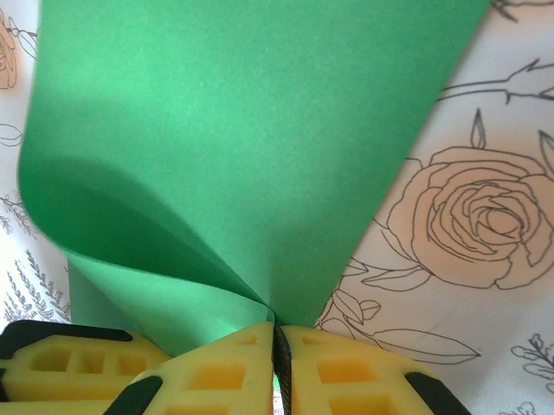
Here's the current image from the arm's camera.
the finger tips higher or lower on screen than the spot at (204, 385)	higher
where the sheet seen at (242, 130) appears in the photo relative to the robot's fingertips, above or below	above
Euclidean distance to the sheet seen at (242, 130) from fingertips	5.7 centimeters
